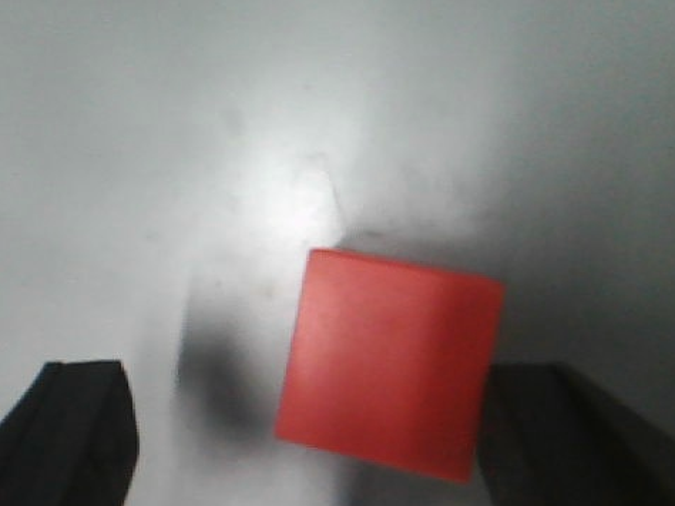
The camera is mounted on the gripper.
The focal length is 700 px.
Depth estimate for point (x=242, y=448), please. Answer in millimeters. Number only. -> 181
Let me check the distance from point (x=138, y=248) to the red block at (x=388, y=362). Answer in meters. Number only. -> 0.09
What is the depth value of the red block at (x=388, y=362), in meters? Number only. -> 0.13
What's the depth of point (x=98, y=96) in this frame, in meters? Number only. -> 0.19
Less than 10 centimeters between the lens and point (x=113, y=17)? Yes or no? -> No
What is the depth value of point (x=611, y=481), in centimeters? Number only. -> 9
